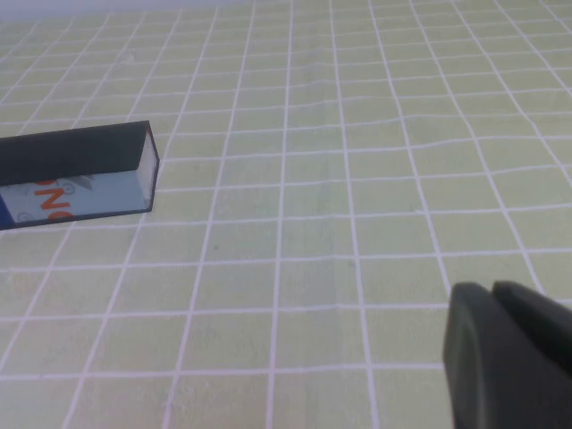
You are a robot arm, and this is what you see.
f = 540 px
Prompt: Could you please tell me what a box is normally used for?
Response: Holding or packaging items.

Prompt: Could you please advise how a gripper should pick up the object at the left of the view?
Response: Grip it gently by two opposite sides, without squeezing hard enough to dent it.

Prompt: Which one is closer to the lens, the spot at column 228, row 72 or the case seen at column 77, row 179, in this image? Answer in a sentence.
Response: The case seen at column 77, row 179 is nearer the lens.

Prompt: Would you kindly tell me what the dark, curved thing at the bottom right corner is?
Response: It appears to be part of the robot's or hand-held device's own gripper.

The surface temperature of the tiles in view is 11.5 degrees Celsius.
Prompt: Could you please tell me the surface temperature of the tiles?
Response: The surface temperature of the tiles is 11.5 degrees Celsius.

